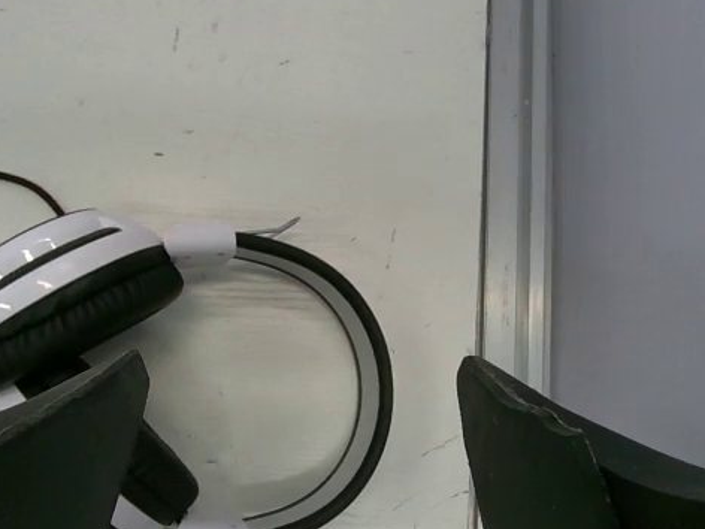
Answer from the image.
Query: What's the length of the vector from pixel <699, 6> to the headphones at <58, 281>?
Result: about 319 mm
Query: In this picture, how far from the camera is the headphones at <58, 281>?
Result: about 222 mm
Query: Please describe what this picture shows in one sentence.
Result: A pair of black and white headphones with a dark cable lies on a scuffed, pale surface beside a metal-coloured edge strip, with two dark gripper fingers visible at the bottom of the view.
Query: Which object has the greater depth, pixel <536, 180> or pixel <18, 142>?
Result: pixel <536, 180>
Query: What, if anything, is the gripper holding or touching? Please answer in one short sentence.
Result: The gripper does not appear to be holding anything, as its fingers are open.
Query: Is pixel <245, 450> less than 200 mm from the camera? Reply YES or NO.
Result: NO
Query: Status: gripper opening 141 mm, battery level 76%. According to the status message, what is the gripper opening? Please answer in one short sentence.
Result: The reported gripper opening is 141 mm.
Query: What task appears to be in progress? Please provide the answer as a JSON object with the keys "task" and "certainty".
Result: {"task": "possibly approaching the headphones to pick them up", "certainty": "low"}
